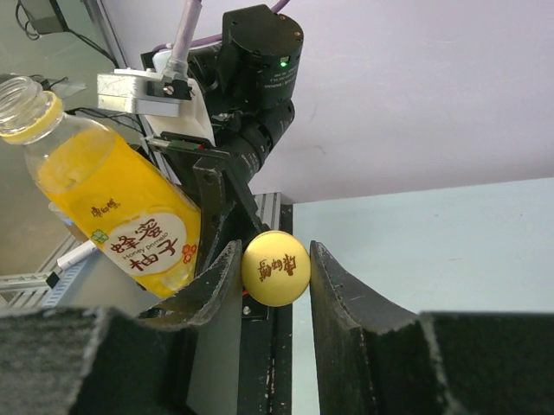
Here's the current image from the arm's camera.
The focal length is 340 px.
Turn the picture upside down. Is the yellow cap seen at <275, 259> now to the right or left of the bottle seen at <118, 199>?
Left.
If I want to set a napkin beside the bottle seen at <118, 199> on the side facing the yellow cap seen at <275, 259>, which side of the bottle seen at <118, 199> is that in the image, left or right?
Right.
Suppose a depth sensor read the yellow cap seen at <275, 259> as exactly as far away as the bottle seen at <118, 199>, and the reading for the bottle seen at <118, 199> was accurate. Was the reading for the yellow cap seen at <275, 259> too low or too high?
Too high.
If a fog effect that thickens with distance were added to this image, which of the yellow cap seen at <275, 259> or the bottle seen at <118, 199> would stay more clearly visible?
The yellow cap.
